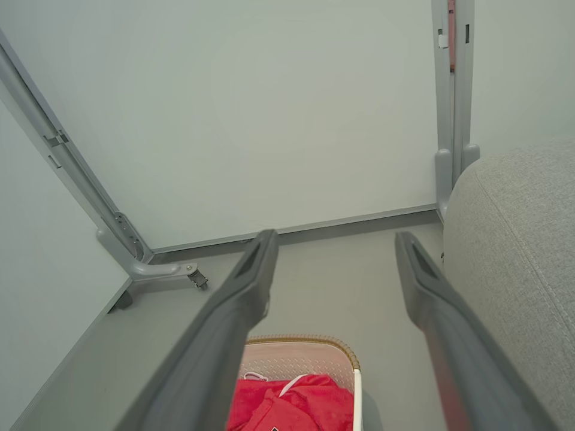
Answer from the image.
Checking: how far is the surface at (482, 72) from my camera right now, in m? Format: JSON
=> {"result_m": 0.58}
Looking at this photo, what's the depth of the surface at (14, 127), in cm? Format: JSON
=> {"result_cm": 70}
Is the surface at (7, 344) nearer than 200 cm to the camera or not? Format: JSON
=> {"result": true}
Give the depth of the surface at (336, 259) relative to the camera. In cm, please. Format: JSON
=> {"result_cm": 83}
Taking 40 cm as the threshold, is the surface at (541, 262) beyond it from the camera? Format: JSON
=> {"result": false}
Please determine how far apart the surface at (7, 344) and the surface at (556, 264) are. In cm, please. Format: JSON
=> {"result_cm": 91}
